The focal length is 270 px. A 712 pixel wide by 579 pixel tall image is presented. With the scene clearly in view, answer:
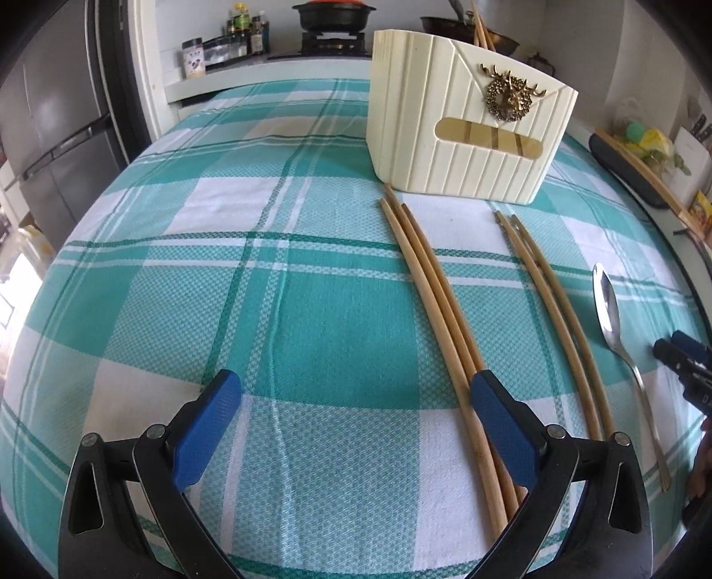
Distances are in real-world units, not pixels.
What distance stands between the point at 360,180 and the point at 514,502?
232 mm

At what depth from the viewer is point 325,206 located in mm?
185

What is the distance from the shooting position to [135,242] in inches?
6.33

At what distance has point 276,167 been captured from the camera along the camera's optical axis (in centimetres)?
21.8

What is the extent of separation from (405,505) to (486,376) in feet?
0.202

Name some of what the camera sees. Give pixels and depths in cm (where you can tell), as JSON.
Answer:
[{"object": "fridge", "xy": [58, 133]}, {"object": "cream ribbed utensil holder", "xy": [467, 129], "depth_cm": 15.5}, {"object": "black pot", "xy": [331, 16]}]

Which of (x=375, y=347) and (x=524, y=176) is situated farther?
(x=524, y=176)

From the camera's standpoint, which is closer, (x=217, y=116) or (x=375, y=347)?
(x=375, y=347)

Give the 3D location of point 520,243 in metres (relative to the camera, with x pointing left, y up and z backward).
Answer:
(-0.121, 0.037, -0.170)

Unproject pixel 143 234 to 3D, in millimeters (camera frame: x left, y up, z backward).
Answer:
(165, 48, -166)

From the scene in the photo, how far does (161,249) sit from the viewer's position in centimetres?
15.6

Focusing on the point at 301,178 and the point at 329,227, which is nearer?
the point at 329,227

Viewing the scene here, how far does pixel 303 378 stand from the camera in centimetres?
11.5

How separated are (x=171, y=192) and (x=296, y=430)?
22.9 cm

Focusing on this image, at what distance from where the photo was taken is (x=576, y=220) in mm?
211

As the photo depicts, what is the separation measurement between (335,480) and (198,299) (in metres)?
0.116

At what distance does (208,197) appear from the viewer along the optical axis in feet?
0.625

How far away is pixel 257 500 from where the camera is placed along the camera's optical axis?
0.082 m
